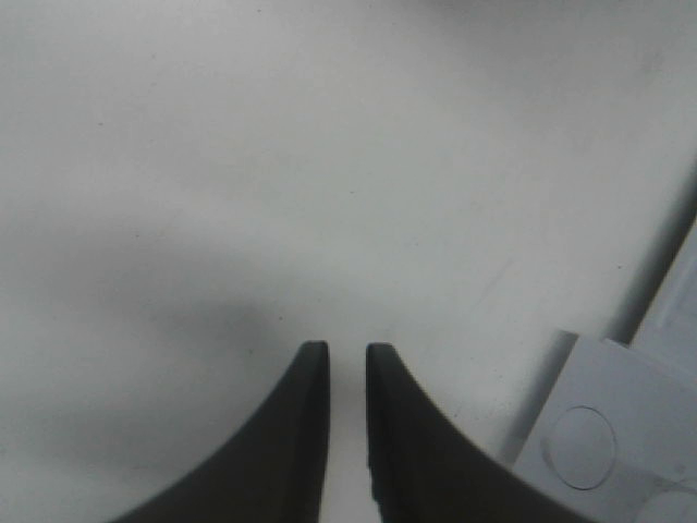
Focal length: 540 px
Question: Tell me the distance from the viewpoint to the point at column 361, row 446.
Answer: The camera is 25.1 cm from the point at column 361, row 446.

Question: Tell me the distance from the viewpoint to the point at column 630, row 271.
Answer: The camera is 28.8 cm from the point at column 630, row 271.

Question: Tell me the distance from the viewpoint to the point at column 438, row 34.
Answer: The camera is 21.4 cm from the point at column 438, row 34.

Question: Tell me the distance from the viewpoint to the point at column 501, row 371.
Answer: The camera is 27.2 cm from the point at column 501, row 371.

